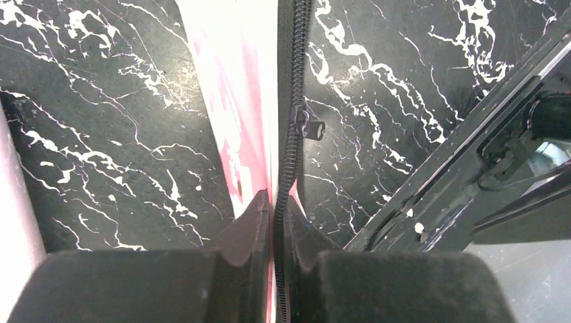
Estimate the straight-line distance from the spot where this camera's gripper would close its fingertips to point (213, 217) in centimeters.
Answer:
20.8

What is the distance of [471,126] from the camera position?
0.387 m

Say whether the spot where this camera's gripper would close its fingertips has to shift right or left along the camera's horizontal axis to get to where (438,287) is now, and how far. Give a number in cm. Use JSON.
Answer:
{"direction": "right", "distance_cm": 1.9}

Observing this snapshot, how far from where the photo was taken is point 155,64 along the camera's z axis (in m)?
0.290

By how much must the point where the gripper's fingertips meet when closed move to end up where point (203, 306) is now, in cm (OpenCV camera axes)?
(-0.6, -0.2, -11.8)

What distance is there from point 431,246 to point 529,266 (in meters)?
0.204

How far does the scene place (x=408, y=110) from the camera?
361mm

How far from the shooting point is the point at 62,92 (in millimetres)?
278

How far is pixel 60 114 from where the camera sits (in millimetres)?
282

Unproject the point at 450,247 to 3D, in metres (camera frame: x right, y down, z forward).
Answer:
(0.250, 0.122, 0.425)

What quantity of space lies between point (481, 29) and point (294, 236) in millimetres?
411

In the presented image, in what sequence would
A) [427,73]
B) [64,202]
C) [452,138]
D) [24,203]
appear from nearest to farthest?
[24,203] < [64,202] < [427,73] < [452,138]

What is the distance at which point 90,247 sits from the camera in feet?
1.036

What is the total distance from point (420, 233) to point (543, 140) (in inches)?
8.57

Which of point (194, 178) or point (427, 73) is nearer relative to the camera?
point (194, 178)

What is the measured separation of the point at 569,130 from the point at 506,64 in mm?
110

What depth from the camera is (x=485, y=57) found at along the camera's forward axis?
0.368m

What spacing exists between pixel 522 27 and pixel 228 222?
0.445m

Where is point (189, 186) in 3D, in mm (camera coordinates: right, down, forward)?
(-100, 24, 324)

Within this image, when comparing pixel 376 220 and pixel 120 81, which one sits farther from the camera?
pixel 376 220

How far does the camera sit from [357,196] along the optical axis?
14.68 inches

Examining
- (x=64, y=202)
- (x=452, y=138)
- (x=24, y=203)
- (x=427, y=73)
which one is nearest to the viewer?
(x=24, y=203)

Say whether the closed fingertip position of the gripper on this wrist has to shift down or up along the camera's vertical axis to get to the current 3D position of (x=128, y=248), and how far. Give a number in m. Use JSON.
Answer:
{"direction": "down", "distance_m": 0.077}

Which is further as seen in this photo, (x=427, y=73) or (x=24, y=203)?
(x=427, y=73)

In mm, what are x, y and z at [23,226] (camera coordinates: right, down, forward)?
(-241, 58, 271)

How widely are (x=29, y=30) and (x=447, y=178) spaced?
0.499 metres

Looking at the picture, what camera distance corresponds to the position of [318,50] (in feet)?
1.055
